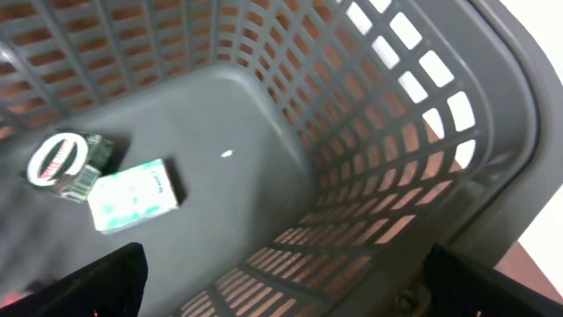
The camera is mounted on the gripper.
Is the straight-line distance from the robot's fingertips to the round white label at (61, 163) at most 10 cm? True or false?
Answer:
False
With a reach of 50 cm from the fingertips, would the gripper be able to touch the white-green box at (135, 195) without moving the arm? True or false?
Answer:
True
